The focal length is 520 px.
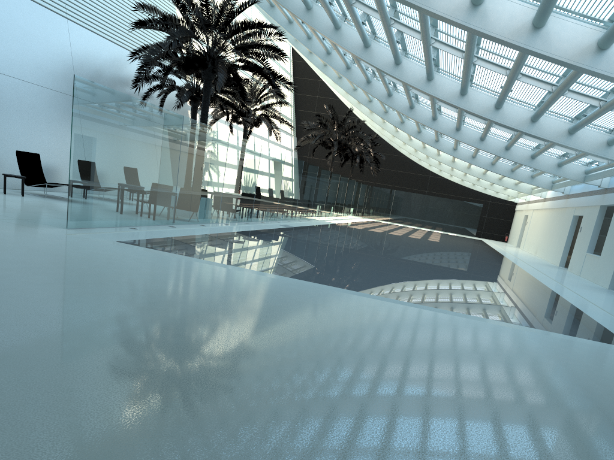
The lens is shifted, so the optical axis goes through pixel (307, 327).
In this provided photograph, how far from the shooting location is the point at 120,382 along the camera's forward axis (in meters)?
3.40

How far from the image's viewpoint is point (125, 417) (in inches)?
116

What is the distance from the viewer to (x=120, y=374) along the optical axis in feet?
11.6

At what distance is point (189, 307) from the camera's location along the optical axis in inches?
219

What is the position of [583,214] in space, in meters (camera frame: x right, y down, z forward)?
(11.16, -4.57, 21.13)

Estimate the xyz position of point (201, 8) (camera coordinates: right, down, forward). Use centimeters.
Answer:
(-311, -945, 1547)

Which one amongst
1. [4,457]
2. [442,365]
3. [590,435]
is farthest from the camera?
[442,365]

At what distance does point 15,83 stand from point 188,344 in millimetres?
15650

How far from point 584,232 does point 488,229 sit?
23.5 meters

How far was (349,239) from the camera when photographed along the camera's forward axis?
19.1 meters

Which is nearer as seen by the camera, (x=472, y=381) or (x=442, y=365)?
(x=472, y=381)

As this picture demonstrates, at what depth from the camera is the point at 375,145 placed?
4035cm

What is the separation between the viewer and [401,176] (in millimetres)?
43822

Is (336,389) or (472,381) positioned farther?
(472,381)

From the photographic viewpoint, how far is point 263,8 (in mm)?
20175

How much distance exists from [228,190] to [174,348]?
1284cm

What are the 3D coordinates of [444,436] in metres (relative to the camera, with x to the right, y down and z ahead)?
(0.90, 0.71, 3.42)

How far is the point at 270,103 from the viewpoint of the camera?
88.5 ft

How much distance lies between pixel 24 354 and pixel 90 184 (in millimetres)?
7324

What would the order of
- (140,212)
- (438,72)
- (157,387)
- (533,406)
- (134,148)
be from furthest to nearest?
1. (438,72)
2. (140,212)
3. (134,148)
4. (533,406)
5. (157,387)

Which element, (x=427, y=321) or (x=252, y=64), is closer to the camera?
(x=427, y=321)

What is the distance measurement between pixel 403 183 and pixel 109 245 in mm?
38625

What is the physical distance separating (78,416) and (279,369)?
5.44ft
